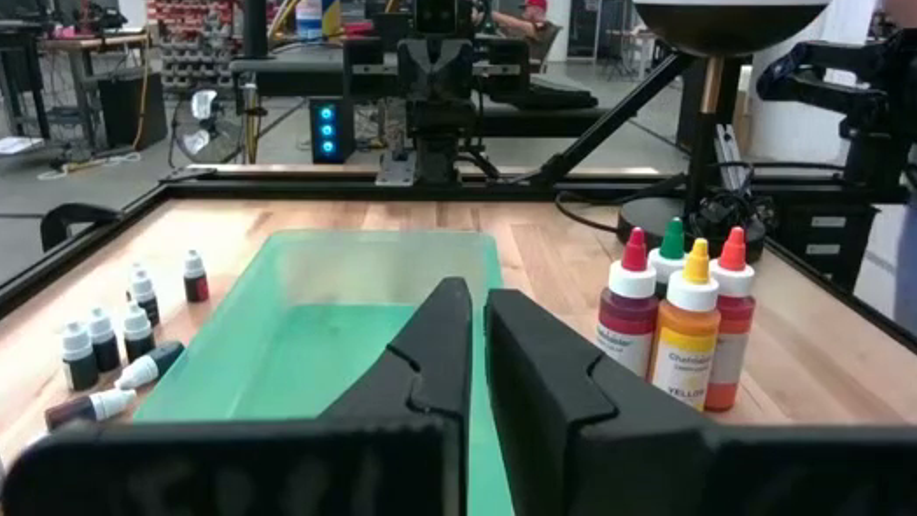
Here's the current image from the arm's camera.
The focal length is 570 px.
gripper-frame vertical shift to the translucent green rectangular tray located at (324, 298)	Down by 20.3 cm.
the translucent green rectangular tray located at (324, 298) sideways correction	Left by 11.1 cm.
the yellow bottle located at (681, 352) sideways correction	Right by 14.2 cm.
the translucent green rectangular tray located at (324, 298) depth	52.5 cm.
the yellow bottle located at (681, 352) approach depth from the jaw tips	19.8 cm.
